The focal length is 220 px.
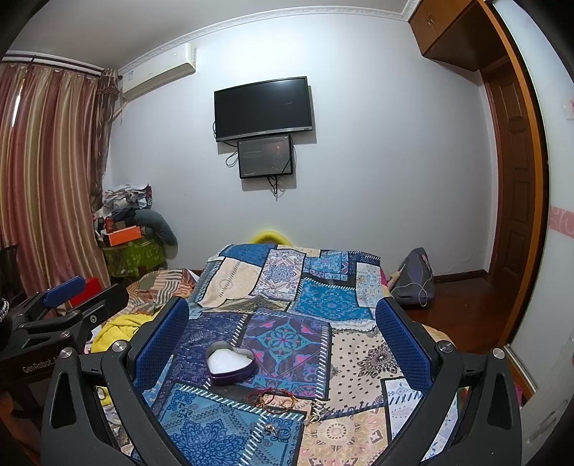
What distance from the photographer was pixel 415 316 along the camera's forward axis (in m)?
1.28

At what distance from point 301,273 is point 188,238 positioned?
133.7 cm

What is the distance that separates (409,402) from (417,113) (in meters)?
1.87

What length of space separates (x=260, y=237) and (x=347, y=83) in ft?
4.67

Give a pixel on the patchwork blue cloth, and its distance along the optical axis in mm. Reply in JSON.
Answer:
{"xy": [287, 290], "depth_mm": 813}

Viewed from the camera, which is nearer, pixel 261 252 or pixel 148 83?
pixel 261 252

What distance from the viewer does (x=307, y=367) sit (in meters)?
0.39

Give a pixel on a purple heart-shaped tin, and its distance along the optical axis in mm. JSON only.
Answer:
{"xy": [230, 362], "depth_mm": 378}

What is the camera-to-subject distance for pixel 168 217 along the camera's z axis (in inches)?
72.74

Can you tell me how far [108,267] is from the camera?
1.54m

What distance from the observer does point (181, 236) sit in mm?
1874

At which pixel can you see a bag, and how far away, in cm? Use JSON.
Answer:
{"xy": [414, 283], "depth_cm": 133.4}

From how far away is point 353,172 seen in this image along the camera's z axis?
1.52 metres

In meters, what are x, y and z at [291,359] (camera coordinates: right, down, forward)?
(0.024, 0.251, 0.407)

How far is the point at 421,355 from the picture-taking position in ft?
0.22

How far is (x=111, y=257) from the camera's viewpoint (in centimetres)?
150.3

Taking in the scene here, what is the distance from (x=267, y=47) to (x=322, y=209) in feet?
4.81

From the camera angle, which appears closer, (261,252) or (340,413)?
(340,413)

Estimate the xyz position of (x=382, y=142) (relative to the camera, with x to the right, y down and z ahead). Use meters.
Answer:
(0.770, -0.713, 1.425)

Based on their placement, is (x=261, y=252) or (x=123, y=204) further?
(x=123, y=204)
